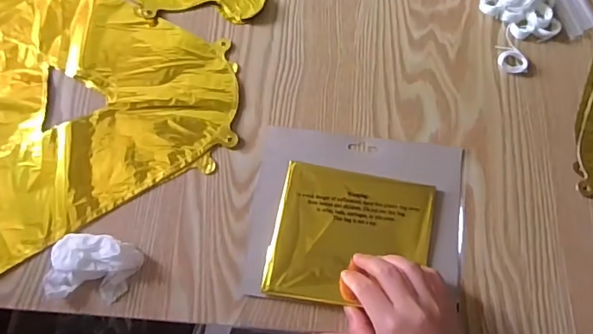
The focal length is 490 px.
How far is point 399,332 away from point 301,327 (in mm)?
101

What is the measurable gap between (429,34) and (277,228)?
0.860 ft

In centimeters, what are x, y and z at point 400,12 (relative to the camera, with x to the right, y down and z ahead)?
(11.4, -16.9, 53.1)

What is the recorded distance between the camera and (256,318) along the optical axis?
447 millimetres

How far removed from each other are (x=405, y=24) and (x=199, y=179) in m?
0.273

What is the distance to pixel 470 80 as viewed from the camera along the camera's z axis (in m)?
0.506

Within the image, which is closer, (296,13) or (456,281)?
(456,281)

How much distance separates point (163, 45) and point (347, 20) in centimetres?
20.0

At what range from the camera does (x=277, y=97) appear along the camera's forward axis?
1.662 feet

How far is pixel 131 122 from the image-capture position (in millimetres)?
505

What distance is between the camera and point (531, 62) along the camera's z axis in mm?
509

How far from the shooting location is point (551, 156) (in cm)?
48.2

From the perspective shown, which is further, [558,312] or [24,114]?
[24,114]

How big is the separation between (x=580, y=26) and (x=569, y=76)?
0.195 feet

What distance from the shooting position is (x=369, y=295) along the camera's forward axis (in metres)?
0.399

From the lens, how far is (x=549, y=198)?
46.9 centimetres

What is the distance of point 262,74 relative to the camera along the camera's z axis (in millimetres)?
515

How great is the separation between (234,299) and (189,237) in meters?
0.072

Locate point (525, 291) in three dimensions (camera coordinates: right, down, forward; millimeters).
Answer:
(209, 114, 447)

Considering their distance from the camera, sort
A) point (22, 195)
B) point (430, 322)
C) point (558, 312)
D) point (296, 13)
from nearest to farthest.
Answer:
1. point (430, 322)
2. point (558, 312)
3. point (22, 195)
4. point (296, 13)

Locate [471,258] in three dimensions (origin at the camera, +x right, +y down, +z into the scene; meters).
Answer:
(0.163, 0.085, 0.456)

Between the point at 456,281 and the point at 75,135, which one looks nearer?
the point at 456,281

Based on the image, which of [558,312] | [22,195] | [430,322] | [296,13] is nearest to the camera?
[430,322]
